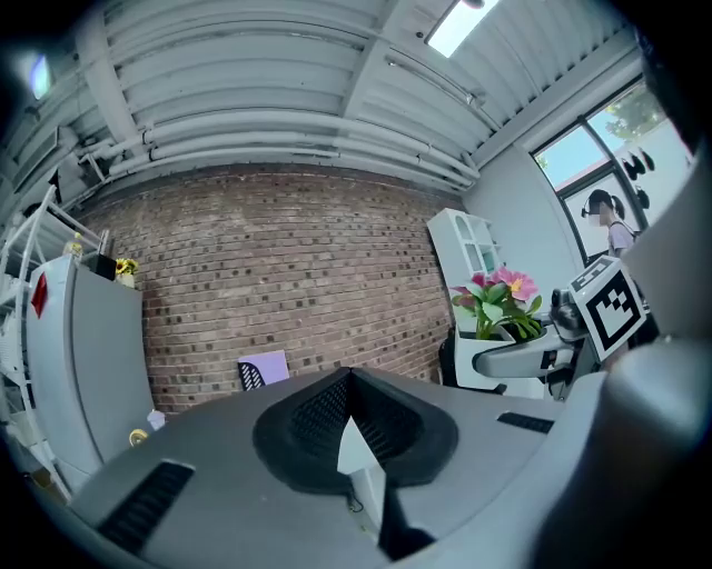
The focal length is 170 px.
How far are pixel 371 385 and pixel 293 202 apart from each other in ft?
4.423

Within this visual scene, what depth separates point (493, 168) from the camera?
1718 mm

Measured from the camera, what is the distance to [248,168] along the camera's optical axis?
1076mm

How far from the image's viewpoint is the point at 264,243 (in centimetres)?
99.7

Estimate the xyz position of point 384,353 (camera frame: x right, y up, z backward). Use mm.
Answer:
(205, -488, -1123)

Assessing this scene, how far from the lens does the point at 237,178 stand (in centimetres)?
101.9

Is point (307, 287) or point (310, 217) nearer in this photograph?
point (307, 287)

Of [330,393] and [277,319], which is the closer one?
[330,393]

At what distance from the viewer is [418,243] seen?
60.70 inches

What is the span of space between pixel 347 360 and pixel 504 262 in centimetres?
228.8

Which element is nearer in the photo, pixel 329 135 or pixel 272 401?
pixel 272 401

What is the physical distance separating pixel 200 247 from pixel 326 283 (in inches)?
34.00

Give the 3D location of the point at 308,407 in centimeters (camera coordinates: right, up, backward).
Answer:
(-2.1, -5.6, -6.5)

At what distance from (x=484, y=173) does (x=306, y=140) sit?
98.41 inches

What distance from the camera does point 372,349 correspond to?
109.9 cm

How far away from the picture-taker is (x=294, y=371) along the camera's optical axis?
34.73 inches

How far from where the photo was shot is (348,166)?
1463mm
